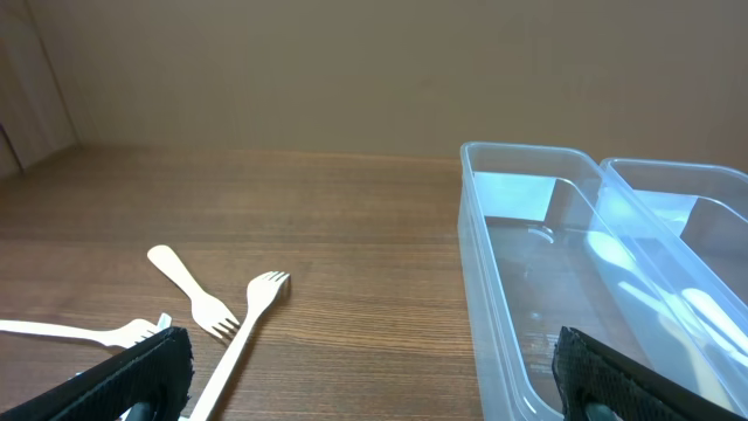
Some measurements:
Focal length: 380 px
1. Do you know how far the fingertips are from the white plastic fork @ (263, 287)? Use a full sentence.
The gap from the gripper tips to the white plastic fork @ (263, 287) is around 26 centimetres.
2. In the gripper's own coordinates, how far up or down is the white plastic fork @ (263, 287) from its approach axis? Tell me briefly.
Shift 13 centimetres down.
